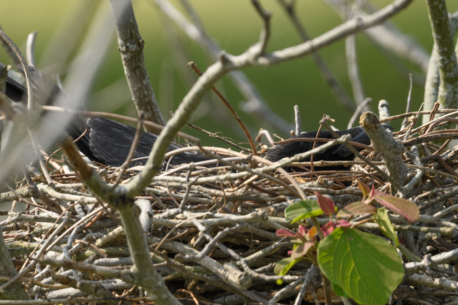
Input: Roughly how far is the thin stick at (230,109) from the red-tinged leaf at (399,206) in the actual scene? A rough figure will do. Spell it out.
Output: Nine inches
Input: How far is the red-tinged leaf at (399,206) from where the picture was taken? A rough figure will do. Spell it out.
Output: Twenty-six inches
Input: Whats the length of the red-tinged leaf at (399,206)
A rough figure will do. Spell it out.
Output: Two inches
